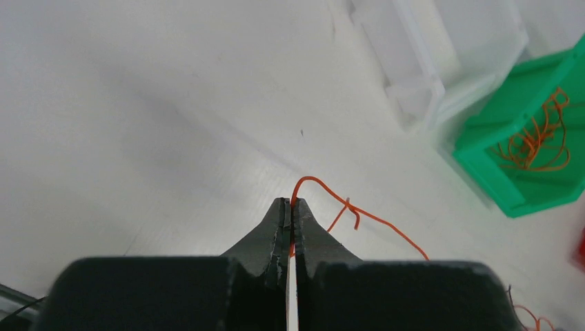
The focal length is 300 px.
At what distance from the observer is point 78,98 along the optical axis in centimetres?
28.8

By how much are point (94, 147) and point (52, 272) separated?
0.129m

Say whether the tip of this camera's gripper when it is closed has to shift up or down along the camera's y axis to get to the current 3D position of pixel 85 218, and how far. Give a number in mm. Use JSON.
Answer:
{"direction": "down", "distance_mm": 33}

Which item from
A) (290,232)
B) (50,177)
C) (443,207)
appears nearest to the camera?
(290,232)

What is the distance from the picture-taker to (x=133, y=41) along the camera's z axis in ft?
0.974

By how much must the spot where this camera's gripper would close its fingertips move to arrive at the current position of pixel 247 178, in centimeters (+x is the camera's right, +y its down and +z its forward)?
(-4.9, -0.6, 17.4)

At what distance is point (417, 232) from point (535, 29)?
1.080ft

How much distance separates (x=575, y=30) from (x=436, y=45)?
0.796 ft

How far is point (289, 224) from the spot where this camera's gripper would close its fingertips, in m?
0.043

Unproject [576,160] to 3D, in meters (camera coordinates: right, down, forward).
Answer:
(0.334, -0.008, 0.341)

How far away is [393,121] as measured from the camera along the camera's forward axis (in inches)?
14.14

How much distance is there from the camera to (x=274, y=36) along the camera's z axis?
325mm

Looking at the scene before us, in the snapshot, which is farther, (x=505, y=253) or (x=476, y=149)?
(x=505, y=253)

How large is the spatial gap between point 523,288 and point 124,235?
52.5 centimetres

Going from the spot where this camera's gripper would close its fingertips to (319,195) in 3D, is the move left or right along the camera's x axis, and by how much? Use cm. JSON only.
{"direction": "right", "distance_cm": 3.1}

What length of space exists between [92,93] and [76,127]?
3.7cm

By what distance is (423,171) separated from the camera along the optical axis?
37.1 centimetres

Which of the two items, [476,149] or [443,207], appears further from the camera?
[443,207]

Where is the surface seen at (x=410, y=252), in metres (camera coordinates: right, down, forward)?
(0.148, 0.108, 0.372)

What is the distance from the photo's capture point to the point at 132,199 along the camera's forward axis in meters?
0.301

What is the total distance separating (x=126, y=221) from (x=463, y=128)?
16.22 inches

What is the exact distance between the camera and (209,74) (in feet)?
1.025

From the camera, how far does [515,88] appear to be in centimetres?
34.6

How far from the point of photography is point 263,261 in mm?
72

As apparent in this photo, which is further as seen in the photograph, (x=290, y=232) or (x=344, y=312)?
(x=290, y=232)

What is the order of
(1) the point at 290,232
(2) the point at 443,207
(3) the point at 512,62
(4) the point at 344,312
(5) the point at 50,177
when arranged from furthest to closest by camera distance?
(2) the point at 443,207 → (3) the point at 512,62 → (5) the point at 50,177 → (1) the point at 290,232 → (4) the point at 344,312

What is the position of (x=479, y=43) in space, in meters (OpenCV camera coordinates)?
(0.209, -0.139, 0.327)
